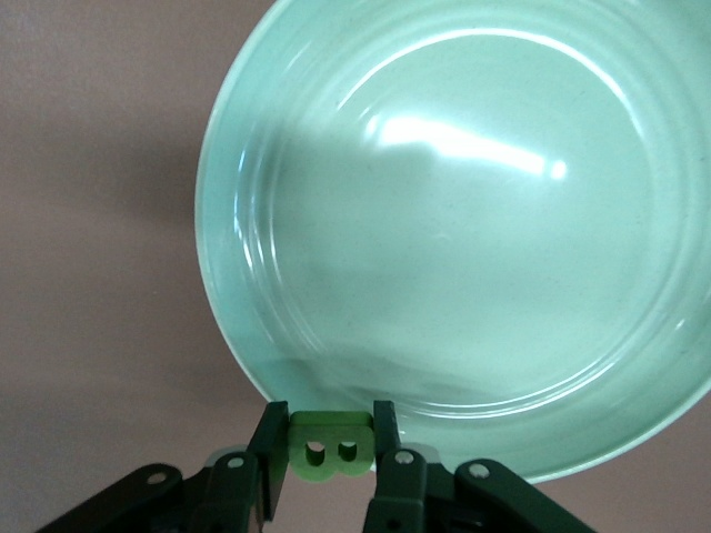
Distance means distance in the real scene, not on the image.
[request] Based on this photo, what's the distance between the point at (99,194) and the point at (39,277)? No need to be exact.
[reply] ~5 centimeters
[request] How far off is the point at (227,195) from whoever took this picture? No need to be exact.
[reply] ~15 centimeters
[request] Find the distance between the point at (111,257) and the point at (231,228). No need to be exact.
[reply] ~6 centimeters
[request] Distance of the point at (39,277) from the lens? No need to be exact.
[reply] ~18 centimeters
